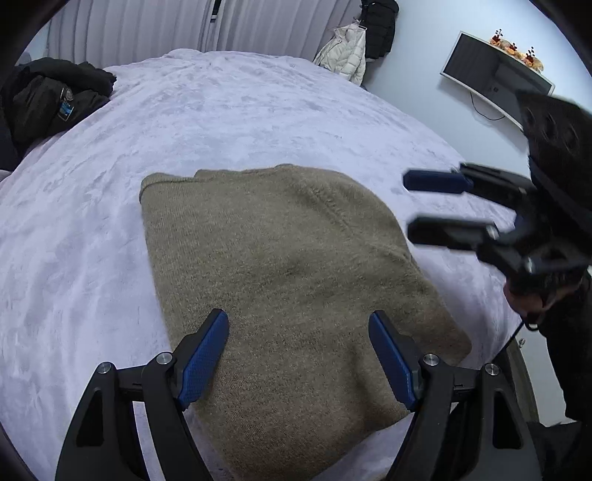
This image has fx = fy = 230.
Let me know the depth of the spot at <123, 185>. A rough figure will do. Answer: approximately 0.21m
Camera-to-spot at <458, 267> range? A rough figure will do. Answer: approximately 0.25m
Which object has the greater depth, the tan knitted sweater located at <281, 281> or the lavender bed cover located at <229, 118>? Answer: the lavender bed cover
